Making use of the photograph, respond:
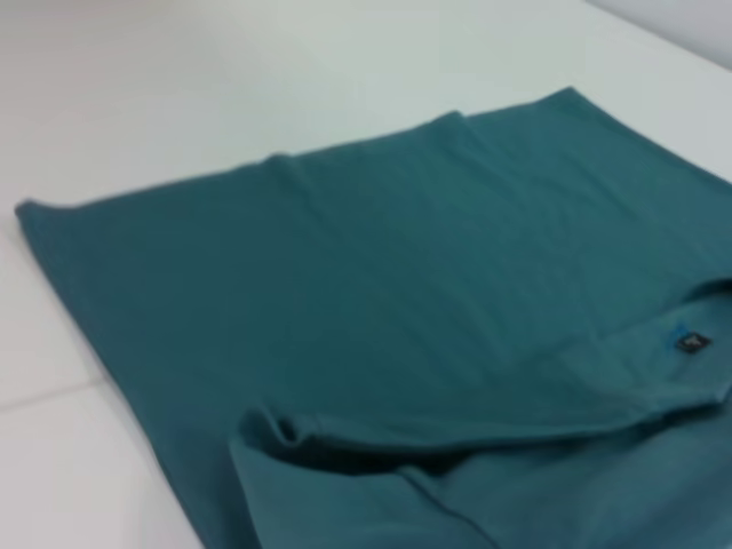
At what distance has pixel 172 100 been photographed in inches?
23.13

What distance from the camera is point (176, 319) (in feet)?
1.248

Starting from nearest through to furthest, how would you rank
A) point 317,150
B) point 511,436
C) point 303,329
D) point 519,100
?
point 511,436 < point 303,329 < point 317,150 < point 519,100

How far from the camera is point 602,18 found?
920 mm

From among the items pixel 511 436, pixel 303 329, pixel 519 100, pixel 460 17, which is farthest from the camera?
pixel 460 17

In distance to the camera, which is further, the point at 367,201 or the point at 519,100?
the point at 519,100

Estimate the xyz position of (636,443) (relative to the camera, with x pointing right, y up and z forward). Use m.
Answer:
(0.138, -0.082, 0.350)

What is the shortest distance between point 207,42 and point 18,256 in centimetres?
36.6

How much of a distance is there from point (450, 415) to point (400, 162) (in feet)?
0.839

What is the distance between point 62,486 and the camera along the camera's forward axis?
11.69 inches

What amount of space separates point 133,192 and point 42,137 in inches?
3.96

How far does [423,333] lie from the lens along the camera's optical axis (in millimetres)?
395

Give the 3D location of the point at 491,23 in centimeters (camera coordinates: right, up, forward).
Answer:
(16.1, 31.0, 85.3)

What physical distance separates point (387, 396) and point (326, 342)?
0.048m

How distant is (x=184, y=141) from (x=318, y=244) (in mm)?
159

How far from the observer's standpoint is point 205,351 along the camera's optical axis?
364 mm

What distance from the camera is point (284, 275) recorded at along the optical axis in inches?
16.59

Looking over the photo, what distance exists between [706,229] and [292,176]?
1.007ft

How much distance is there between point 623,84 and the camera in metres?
0.746

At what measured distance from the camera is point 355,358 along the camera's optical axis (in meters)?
0.372

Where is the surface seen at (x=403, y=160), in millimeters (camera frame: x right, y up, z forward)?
(35, 93, 551)

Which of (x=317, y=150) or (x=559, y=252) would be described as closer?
(x=559, y=252)
